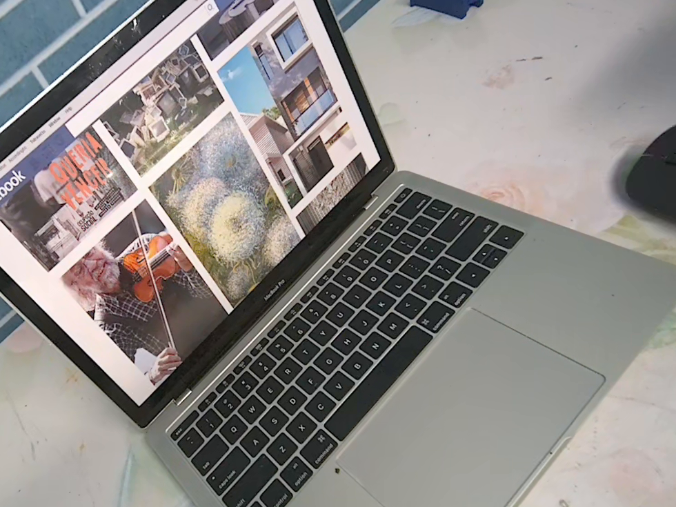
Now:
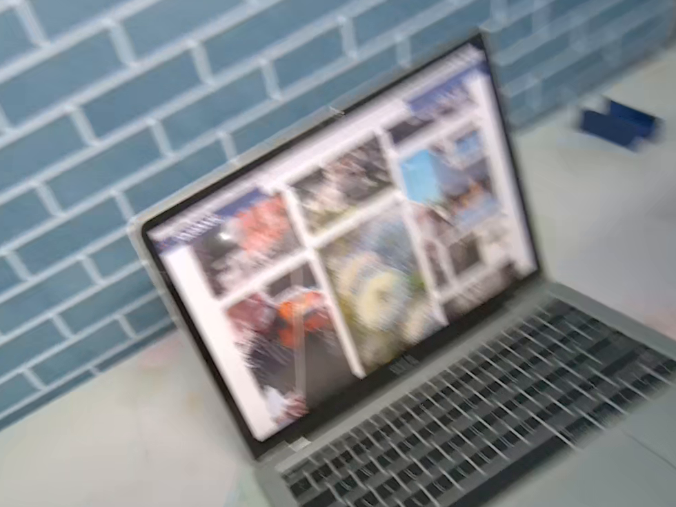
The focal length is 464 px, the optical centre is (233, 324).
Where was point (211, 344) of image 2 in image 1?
[57, 319]
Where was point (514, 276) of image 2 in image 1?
[363, 172]
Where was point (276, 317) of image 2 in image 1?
[122, 272]
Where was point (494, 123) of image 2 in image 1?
[311, 7]
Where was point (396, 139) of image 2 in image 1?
[208, 43]
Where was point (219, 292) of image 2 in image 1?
[50, 260]
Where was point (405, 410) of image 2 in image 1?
[279, 334]
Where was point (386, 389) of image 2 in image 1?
[260, 319]
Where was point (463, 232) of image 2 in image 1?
[302, 135]
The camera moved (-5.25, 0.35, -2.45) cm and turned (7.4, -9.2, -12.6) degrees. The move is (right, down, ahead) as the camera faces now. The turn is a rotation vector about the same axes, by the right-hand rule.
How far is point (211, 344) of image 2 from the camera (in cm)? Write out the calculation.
Match in image 1: (57, 319)
Lens distortion: small
Without the rotation = (57, 319) rotated by (-7.4, 9.2, 12.6) degrees = (136, 349)
Disparity in x = 136 - 211 = -75 px
Pixels from centre = 136 - 233 = -97 px
Depth = (focal length * move right - pixels from centre * move ahead) / disparity = (464 * (-5.25) - (-97) * (-2.45)) / (-75) = (-2436 - 237.65) / (-75) = -2673.65 / (-75) = 35.6 cm
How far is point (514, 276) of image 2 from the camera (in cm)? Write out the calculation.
Match in image 1: (363, 172)
Lens distortion: small, but non-square pixels can throw off triangulation
Estimated depth: about 39.9 cm
